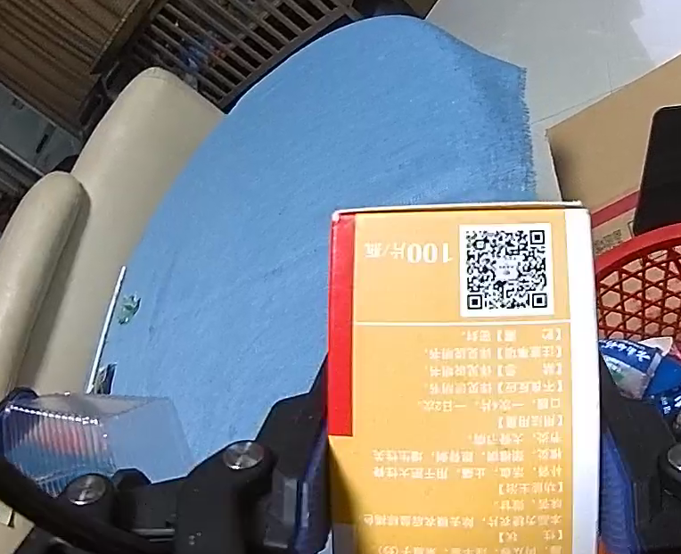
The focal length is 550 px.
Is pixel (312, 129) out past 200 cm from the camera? no
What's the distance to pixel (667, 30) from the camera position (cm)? Pixel (667, 30) sits about 102.4 cm away.
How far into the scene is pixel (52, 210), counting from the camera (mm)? I'd say 963 mm.
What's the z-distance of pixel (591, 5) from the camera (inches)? The camera is 49.8 in from pixel (591, 5).
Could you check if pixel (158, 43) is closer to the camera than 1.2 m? no
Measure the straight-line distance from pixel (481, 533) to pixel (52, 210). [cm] Roughly 106.8 cm.
